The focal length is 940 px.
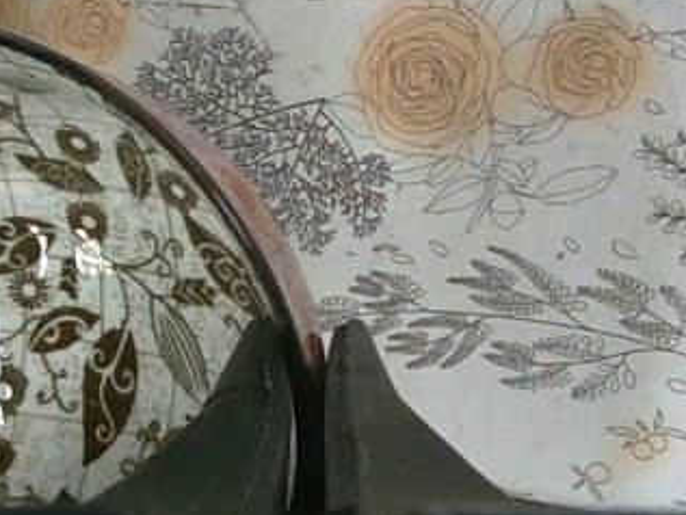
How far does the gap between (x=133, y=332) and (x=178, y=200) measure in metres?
0.03

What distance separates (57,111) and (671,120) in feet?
0.50

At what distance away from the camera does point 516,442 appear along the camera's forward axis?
249 millimetres

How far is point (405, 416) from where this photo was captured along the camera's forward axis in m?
0.10

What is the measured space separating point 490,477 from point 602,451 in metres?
0.03

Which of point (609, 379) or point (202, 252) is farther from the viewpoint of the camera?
point (609, 379)

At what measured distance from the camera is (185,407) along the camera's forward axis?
0.18 meters

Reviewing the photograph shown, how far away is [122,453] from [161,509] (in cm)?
11.2

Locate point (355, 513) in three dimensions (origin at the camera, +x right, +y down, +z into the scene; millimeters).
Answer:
(1, 21, 76)

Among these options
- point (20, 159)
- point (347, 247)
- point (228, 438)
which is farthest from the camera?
point (347, 247)

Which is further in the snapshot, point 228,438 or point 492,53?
point 492,53

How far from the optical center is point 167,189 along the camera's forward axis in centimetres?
16.5

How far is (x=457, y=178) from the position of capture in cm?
25.1

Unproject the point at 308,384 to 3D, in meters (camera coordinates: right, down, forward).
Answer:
(-0.004, 0.016, 0.118)

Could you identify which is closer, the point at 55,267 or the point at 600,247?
the point at 55,267

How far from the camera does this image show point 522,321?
0.25 meters

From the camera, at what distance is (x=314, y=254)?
0.858ft

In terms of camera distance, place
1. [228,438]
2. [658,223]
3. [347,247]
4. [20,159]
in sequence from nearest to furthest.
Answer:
[228,438] < [20,159] < [658,223] < [347,247]

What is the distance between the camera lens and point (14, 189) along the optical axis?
17.3 cm

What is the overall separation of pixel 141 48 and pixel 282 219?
0.07 metres

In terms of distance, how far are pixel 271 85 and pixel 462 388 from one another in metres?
0.10

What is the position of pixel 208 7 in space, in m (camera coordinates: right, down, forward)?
(-0.039, -0.072, 0.268)

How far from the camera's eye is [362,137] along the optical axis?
25.7 centimetres
